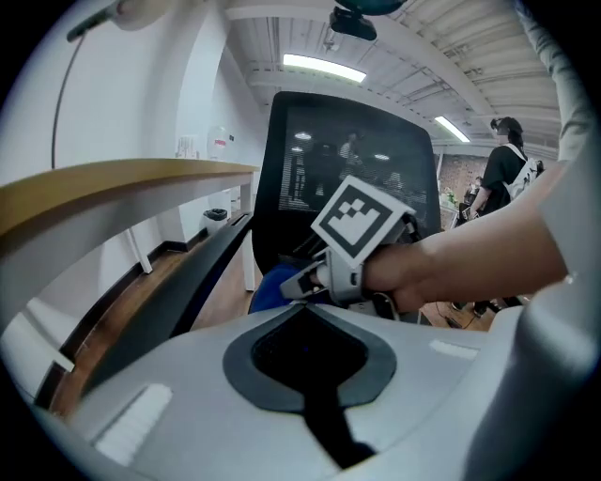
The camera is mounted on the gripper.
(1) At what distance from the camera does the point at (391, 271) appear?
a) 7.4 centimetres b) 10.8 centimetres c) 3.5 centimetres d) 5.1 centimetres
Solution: b)
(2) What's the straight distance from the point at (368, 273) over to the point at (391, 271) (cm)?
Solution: 2.0 centimetres.
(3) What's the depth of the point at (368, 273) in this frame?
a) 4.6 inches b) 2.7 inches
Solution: a)
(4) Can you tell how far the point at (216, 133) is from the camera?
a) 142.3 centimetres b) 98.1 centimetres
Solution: a)
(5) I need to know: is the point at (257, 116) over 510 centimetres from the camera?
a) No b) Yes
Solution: a)
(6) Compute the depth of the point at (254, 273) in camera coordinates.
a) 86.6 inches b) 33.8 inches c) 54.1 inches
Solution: b)
